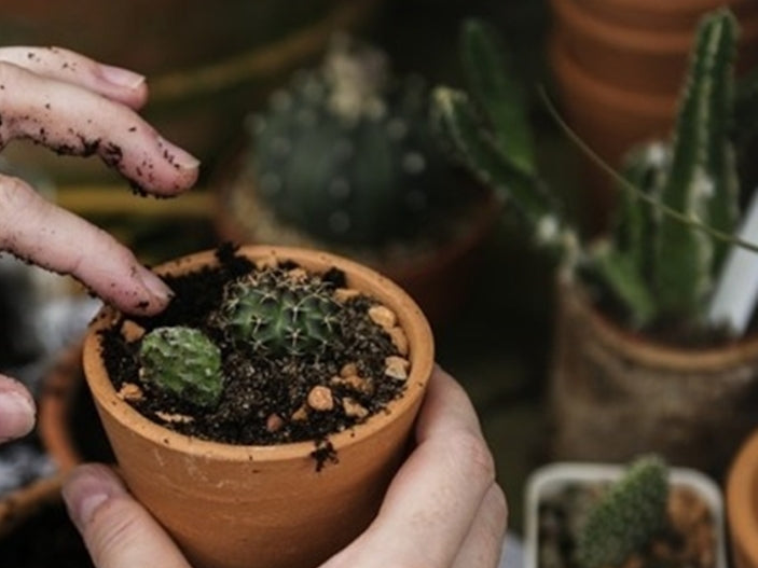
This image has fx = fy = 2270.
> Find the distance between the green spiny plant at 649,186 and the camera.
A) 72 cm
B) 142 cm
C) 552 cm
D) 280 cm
A
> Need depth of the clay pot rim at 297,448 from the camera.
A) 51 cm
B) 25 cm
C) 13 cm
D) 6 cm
A
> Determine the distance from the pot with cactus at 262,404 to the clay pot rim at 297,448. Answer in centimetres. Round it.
2 cm.
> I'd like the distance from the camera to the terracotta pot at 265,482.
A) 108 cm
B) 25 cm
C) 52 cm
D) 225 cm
C
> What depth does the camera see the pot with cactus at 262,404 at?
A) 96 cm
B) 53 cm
B
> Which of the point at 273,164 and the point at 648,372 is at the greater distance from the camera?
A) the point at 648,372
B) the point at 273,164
B
